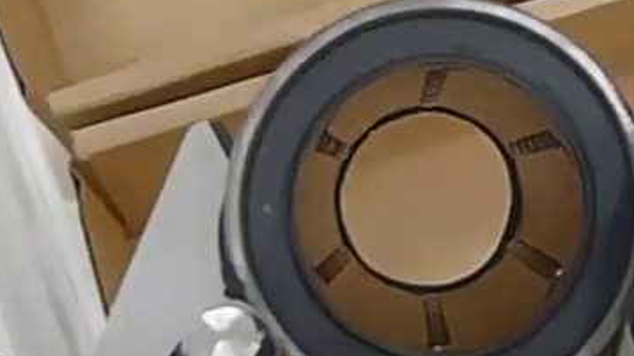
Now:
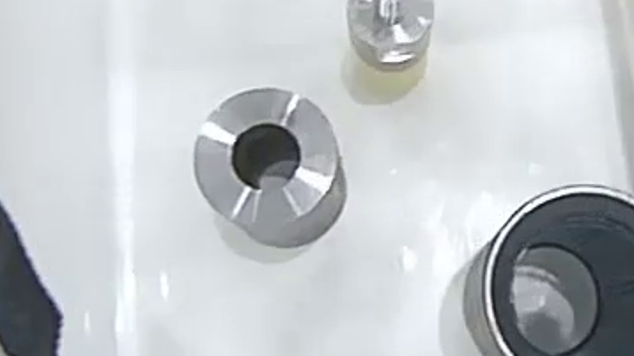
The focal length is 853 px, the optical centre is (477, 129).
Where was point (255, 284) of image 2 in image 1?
out of view
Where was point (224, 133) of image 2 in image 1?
out of view
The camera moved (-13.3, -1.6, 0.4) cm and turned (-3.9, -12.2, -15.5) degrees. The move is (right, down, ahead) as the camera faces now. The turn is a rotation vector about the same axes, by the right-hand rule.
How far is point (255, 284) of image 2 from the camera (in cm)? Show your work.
Match in image 1: out of view, so can't triangulate
Estimated depth ≈ 26.7 cm
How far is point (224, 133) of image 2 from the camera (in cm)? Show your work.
Match in image 1: out of view, so can't triangulate
Estimated depth ≈ 22.6 cm
